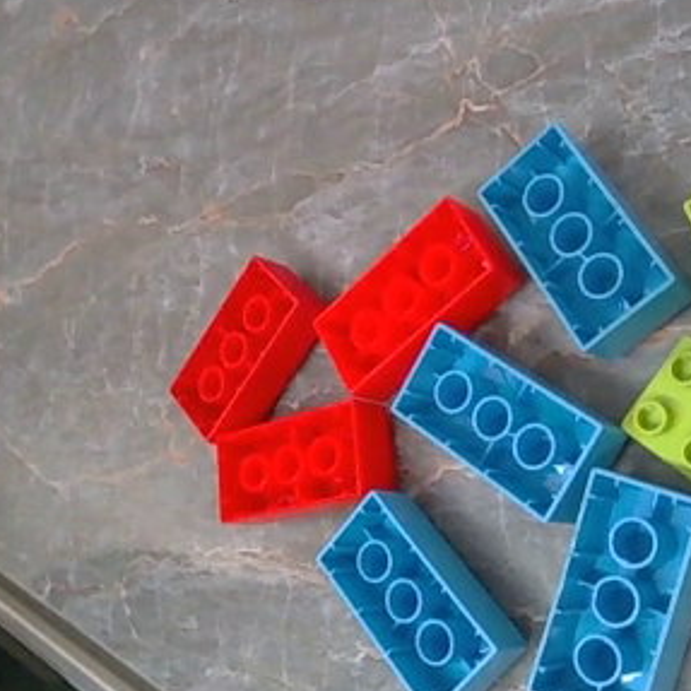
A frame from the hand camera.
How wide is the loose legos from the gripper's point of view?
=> About 32 millimetres
